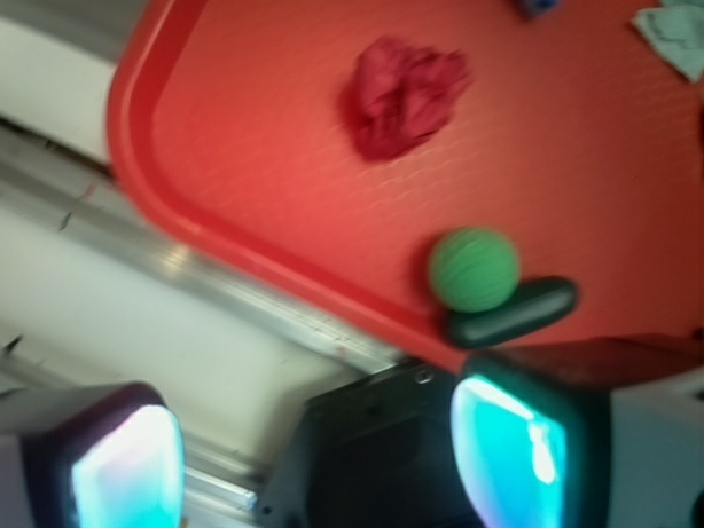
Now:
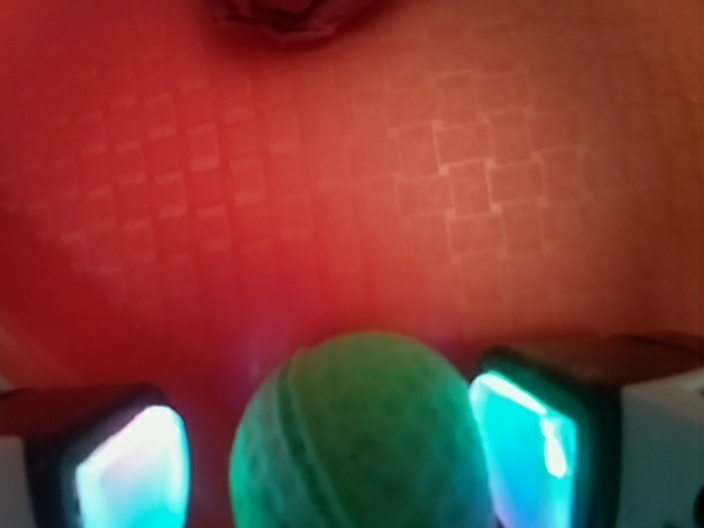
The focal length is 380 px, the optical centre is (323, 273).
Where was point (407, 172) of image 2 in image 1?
[438, 197]
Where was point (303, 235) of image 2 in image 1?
[405, 227]
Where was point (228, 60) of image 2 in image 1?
[364, 163]
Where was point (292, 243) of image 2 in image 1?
[401, 230]
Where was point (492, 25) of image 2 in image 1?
[461, 136]
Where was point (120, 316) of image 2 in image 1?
[336, 273]
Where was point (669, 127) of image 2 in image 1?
[526, 163]
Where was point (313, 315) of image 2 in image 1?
[413, 255]
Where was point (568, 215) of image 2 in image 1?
[494, 202]
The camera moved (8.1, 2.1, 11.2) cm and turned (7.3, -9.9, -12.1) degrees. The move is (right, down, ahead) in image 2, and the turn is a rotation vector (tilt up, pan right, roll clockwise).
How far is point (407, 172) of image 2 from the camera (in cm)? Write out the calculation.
In image 1: (438, 197)
Lens distortion: small
Corrected for the turn = (438, 197) rotated by (-7.3, 9.9, 12.1) degrees = (521, 277)
Disparity in x = 521 - 407 = 114 px
Pixels from centre = 521 - 323 = 198 px
Depth = (focal length * move right - pixels from centre * move ahead) / disparity = (380 * 8.1 - 198 * 11.2) / 114 = (3078 - 2217.6) / 114 = 860.4 / 114 = 7.5 cm
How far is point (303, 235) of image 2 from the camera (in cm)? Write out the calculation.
In image 1: (405, 227)
Lens distortion: small
Corrected for the turn = (405, 227) rotated by (-7.3, 9.9, 12.1) degrees = (479, 300)
Disparity in x = 479 - 303 = 176 px
Pixels from centre = 479 - 323 = 156 px
Depth = (focal length * move right - pixels from centre * move ahead) / disparity = (380 * 8.1 - 156 * 11.2) / 176 = (3078 - 1747.2) / 176 = 1330.8 / 176 = 7.6 cm
